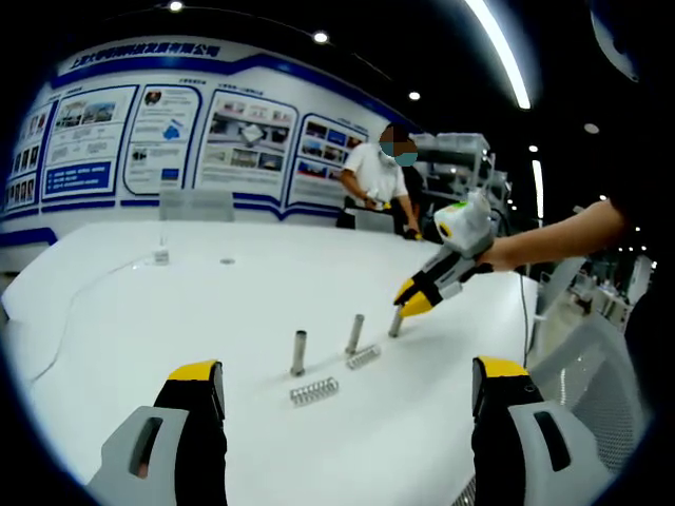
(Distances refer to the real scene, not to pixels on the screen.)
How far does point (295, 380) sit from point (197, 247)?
20.86 inches

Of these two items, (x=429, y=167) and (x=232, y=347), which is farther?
(x=429, y=167)

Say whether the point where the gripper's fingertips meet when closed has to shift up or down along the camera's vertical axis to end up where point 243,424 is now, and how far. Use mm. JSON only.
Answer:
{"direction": "down", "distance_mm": 89}

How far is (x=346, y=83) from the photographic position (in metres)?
2.198

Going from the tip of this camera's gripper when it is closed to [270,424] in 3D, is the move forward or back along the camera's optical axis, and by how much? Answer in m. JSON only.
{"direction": "forward", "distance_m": 0.037}

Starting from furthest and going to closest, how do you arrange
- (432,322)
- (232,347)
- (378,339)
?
(432,322) > (378,339) > (232,347)

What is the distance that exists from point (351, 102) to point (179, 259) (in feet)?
9.157

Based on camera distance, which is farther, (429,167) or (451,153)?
(429,167)

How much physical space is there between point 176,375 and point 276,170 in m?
2.360

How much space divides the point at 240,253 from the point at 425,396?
564 millimetres

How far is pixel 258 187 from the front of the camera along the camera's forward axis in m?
2.083

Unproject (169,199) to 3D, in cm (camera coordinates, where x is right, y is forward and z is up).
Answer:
(-83.2, 79.8, 27.7)

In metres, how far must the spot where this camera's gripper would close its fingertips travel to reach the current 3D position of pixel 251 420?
0.129

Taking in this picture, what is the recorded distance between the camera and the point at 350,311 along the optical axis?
0.399 meters

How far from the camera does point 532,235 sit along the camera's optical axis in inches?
9.63

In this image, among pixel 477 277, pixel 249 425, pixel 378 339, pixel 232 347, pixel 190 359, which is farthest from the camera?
pixel 477 277

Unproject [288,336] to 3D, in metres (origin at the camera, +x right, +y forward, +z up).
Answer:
(-0.077, 0.291, -0.110)

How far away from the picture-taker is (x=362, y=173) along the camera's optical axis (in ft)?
5.101

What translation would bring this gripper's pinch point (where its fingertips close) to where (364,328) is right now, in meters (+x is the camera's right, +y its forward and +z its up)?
(0.030, 0.237, -0.057)

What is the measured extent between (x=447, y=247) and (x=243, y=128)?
2210 mm

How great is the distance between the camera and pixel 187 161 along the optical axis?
5.036 ft

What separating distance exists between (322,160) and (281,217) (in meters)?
0.814

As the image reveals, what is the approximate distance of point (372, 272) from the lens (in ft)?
2.137

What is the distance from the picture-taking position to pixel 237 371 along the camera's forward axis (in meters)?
0.204

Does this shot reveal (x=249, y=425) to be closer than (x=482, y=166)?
Yes

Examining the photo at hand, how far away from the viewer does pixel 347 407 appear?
19.1 cm

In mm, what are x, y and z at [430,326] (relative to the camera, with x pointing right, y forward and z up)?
(165, 390, -130)
